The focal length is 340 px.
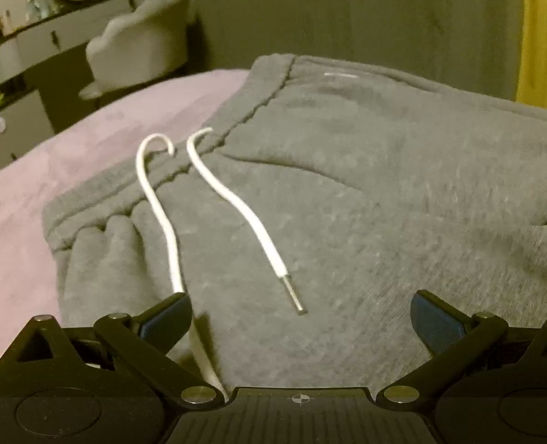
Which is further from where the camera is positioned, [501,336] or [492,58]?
[492,58]

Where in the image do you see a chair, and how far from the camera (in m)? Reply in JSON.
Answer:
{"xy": [138, 42], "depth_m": 1.020}

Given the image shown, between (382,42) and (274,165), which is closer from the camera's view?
(274,165)

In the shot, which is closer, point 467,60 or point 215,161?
point 215,161

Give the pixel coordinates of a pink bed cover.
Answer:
[0, 239]

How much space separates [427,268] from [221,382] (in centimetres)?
10.1

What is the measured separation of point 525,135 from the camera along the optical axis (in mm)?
232

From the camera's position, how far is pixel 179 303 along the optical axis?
0.400ft

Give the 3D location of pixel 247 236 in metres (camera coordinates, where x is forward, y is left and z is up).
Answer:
(0.193, 0.015, -0.008)

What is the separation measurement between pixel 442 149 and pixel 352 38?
94.3cm

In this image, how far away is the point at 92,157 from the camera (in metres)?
0.341

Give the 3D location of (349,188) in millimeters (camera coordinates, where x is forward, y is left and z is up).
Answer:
(191, -42, 19)

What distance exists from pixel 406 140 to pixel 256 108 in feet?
0.461

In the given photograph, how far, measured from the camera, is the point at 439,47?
83.4 centimetres

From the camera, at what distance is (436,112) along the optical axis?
11.07 inches

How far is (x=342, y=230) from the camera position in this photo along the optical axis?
0.173 meters

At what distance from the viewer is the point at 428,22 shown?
2.656ft

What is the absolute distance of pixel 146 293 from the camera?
0.558ft

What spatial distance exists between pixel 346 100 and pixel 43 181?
1.065 ft
